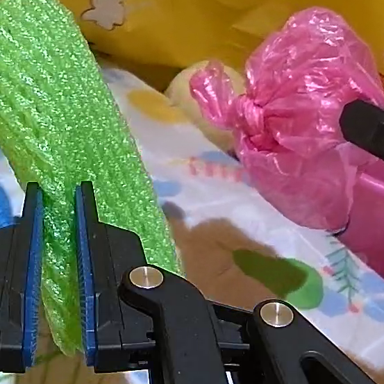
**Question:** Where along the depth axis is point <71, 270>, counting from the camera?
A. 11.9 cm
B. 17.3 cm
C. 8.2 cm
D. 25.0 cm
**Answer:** A

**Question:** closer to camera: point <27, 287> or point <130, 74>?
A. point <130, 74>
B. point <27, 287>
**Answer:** B

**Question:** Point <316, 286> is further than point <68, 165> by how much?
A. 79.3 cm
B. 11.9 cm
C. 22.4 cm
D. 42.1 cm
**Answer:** C

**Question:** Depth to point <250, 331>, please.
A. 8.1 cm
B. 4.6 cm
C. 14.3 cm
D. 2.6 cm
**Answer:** A

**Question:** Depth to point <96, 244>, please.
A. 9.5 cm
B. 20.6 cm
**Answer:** A

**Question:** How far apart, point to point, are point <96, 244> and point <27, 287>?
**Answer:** 2.0 cm.

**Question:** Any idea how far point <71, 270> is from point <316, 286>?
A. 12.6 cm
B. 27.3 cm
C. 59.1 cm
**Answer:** B

